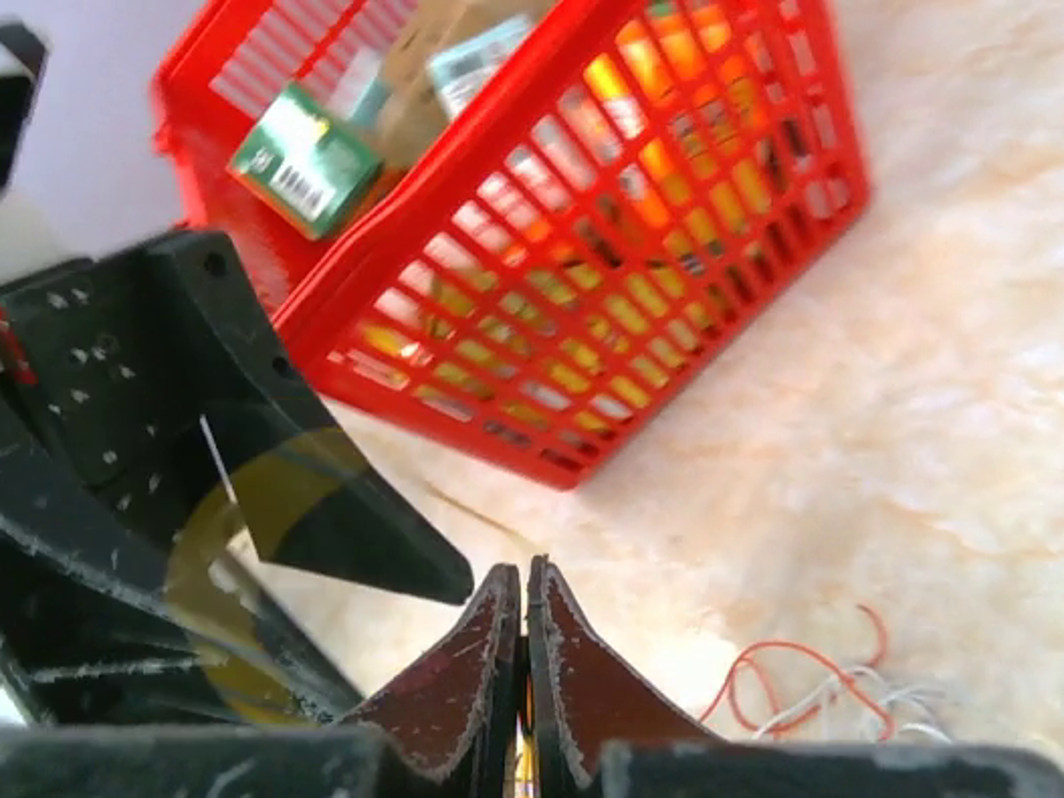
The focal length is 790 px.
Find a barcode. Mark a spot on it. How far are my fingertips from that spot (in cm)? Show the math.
Where the fingertips would meet: at (527, 579), depth ≈ 14.9 cm
Barcode: at (307, 192), depth ≈ 48.8 cm
Ahead = object depth - fingertip depth = 48.8 - 14.9 = 33.9 cm
Right of the fingertips ≈ -14.5 cm
Down from the fingertips ≈ -19.3 cm
Distance = √(ahead² + right² + down²) = √(33.9² + (-14.5)² + (-19.3)²) = 41.6 cm
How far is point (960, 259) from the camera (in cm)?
41.2
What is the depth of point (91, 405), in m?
0.19
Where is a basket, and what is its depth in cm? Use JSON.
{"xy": [657, 162], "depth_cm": 36.4}
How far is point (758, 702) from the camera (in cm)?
38.5
